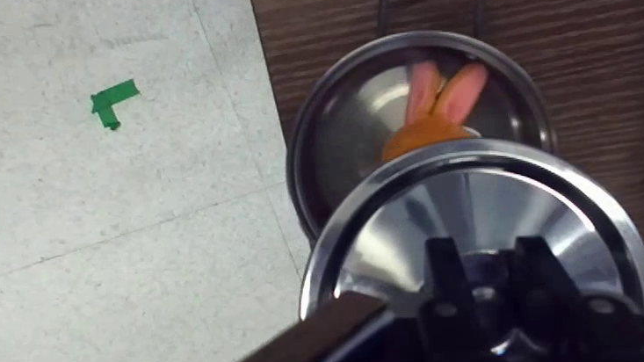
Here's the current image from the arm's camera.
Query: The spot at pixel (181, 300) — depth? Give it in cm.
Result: 110.7
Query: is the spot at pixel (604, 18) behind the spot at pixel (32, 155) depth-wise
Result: No.
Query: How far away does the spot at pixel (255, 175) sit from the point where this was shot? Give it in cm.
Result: 104.4
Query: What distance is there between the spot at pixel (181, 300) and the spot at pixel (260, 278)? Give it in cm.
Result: 14.1
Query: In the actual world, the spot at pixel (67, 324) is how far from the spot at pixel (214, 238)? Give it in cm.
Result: 30.4
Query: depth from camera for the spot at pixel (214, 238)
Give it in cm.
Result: 107.5
